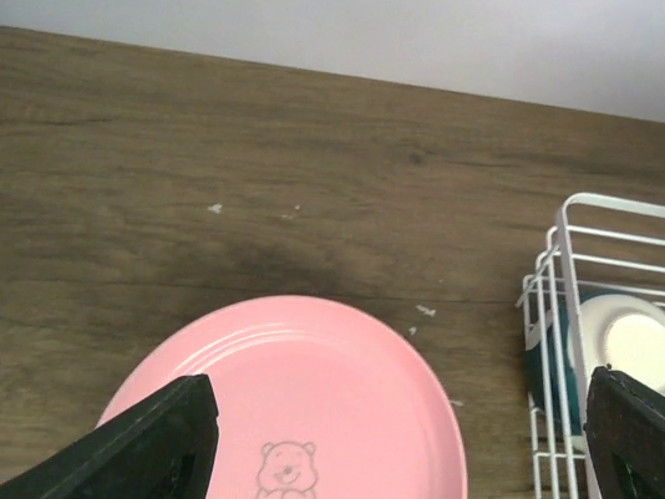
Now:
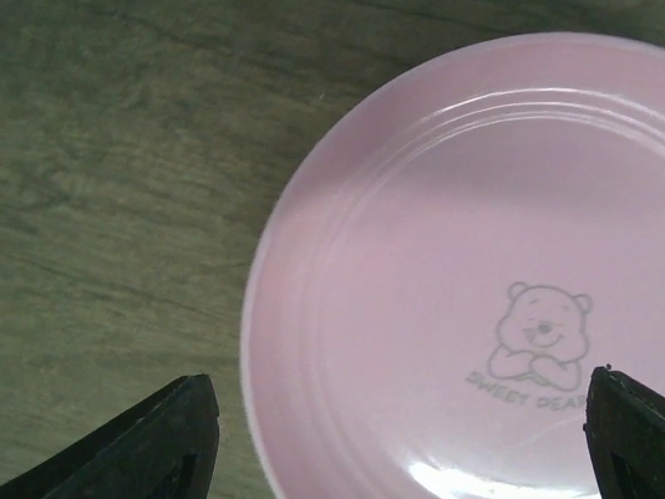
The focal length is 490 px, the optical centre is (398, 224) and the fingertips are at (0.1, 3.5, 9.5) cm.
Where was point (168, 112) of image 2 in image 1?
[13, 378]
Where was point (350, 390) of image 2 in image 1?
out of view
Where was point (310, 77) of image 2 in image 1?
[128, 336]
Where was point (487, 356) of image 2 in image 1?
out of view
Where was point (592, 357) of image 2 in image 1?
[321, 483]
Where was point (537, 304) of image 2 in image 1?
[281, 455]
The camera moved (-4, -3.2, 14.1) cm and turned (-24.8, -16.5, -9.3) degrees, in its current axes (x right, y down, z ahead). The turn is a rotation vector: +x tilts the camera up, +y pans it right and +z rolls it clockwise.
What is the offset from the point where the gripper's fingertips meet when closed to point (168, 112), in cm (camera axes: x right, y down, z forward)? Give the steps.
Match in image 1: (13, 378)
Lens distortion: small, but the parallax is too slight for a reliable depth
Depth by eye ≈ 22.1 cm
Right of the camera = (x - centre x) · depth / focal length = (168 - 398) · 22.1 / 490 = -10.4 cm
Down from the camera = (y - centre y) · depth / focal length = (112 - 224) · 22.1 / 490 = -5.1 cm
Offset = (right, down, depth) - fingertips = (-10.4, -5.1, 22.1) - (0.1, 3.5, 9.5) = (-10.5, -8.6, 12.6) cm
Between the fingers? no
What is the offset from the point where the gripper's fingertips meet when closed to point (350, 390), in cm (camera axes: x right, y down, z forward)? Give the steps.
Match in image 1: out of view, so can't triangulate
Depth by eye ≈ 17.2 cm
Right of the camera = (x - centre x) · depth / focal length = (350 - 398) · 17.2 / 490 = -1.7 cm
Down from the camera = (y - centre y) · depth / focal length = (390 - 224) · 17.2 / 490 = 5.8 cm
Offset = (right, down, depth) - fingertips = (-1.7, 5.8, 17.2) - (0.1, 3.5, 9.5) = (-1.8, 2.3, 7.7) cm
Between the fingers? no
